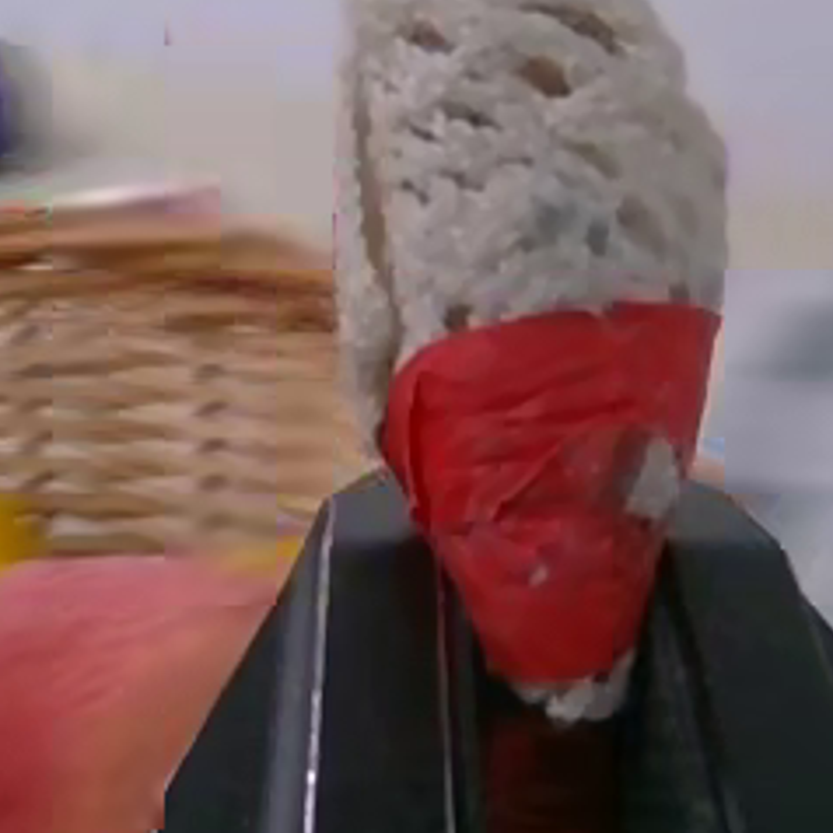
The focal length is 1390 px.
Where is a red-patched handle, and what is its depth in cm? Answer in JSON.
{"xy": [537, 477], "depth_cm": 6.7}
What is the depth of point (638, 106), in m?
0.07
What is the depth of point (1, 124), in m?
0.55
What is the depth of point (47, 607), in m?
0.15
